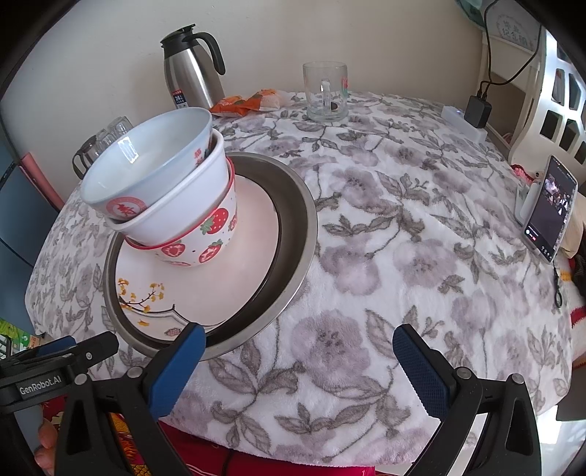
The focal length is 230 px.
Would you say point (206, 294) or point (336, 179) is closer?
point (206, 294)

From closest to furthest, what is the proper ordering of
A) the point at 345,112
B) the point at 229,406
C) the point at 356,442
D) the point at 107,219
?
the point at 107,219 → the point at 356,442 → the point at 229,406 → the point at 345,112

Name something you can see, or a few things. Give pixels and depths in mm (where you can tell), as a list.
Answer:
- strawberry bowl (216, 234): 171 mm
- steel flask (192, 69)
- phone (549, 208)
- glass mug (325, 91)
- white plate (252, 234): 195 mm
- plain white bowl (183, 204): 127 mm

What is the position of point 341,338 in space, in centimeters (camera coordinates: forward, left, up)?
(18.7, -3.9, -7.1)

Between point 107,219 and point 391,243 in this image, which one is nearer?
point 107,219

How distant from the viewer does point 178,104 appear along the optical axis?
1.281ft

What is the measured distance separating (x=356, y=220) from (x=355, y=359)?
0.15 m

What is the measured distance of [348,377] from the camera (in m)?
0.17

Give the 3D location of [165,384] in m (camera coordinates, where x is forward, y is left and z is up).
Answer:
(0.063, 0.049, -0.047)

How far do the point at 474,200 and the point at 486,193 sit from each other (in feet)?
0.14

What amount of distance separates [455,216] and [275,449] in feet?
1.06

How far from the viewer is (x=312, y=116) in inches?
14.73

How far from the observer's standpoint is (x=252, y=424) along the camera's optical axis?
6.08 inches

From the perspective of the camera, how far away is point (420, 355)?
76mm

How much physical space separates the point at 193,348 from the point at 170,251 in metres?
0.09

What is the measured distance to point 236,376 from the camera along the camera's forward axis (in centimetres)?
18.0

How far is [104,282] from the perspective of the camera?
173 millimetres

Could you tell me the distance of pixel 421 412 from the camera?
0.462ft
